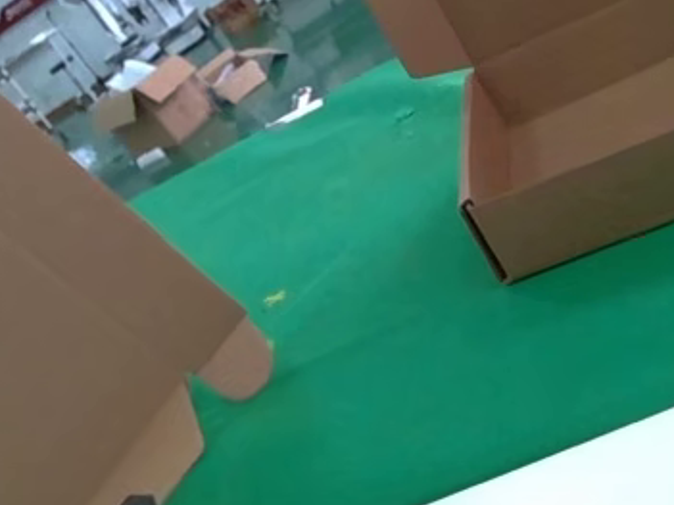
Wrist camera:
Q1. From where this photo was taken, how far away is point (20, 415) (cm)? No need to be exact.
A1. 39

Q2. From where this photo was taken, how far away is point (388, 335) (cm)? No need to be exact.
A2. 41

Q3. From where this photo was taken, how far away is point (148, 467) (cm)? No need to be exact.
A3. 42

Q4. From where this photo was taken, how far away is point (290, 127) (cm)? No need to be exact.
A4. 82

